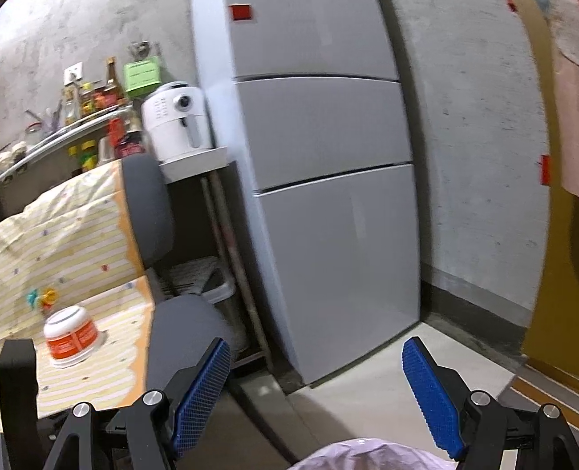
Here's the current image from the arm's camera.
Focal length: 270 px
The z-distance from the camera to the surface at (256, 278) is 35.0 in.
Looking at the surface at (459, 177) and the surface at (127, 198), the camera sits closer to the surface at (127, 198).
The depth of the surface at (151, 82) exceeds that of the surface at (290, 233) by 7.8 in.
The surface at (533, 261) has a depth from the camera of 20.9 in.
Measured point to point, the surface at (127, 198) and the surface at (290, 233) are 15.6 in apart.
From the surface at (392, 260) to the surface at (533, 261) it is 17.5 in.
